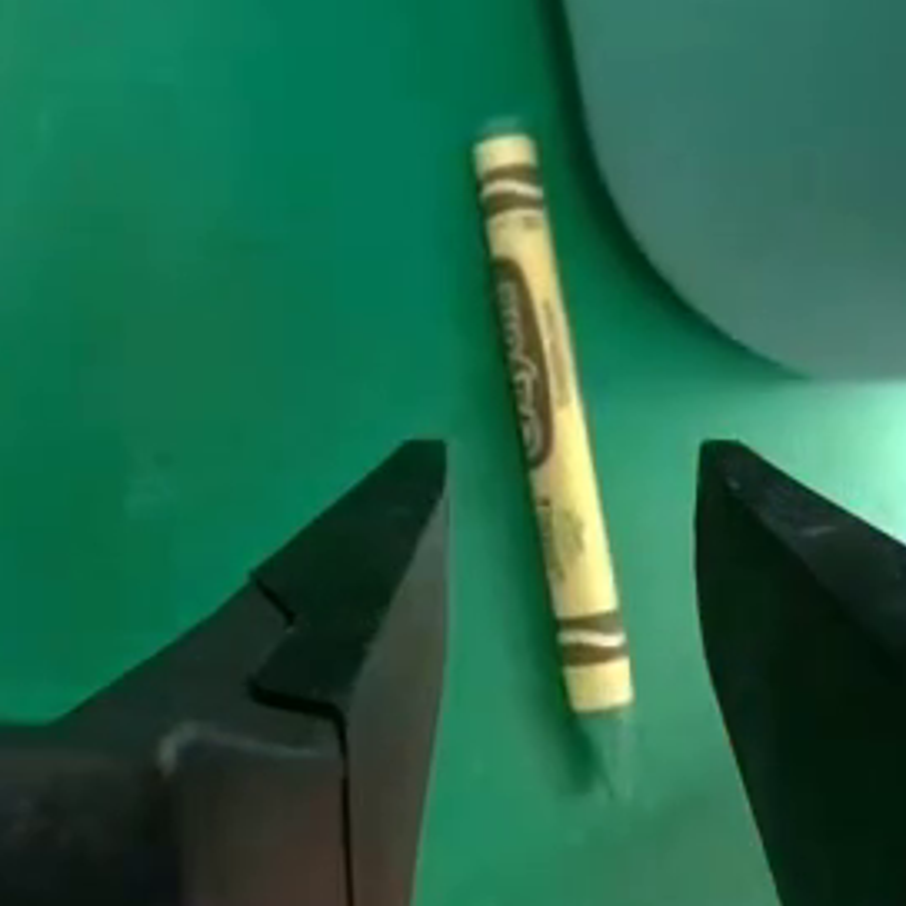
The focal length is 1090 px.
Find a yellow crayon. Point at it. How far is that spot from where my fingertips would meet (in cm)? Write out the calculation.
Where the fingertips would meet: pixel (600, 506), depth ≈ 10.9 cm
Yellow crayon: pixel (547, 411), depth ≈ 14.4 cm
Forward = object depth - fingertip depth = 14.4 - 10.9 = 3.5 cm
Right of the fingertips ≈ -0.3 cm
Down from the fingertips ≈ -0.7 cm
Total distance = sqrt(forward^2 + right^2 + down^2) = sqrt(3.5^2 + (-0.3)^2 + (-0.7)^2) = 3.6 cm
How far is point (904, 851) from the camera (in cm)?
6.7
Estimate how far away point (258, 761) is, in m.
0.04
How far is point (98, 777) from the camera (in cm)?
3.4
